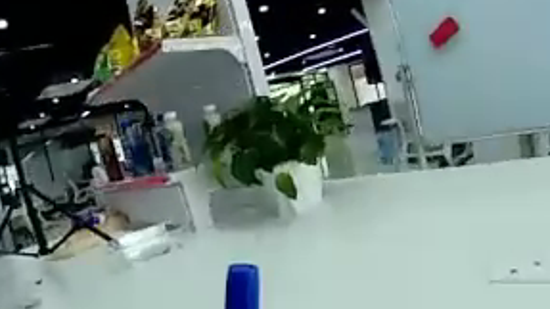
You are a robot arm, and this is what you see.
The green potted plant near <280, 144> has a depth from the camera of 890 mm.
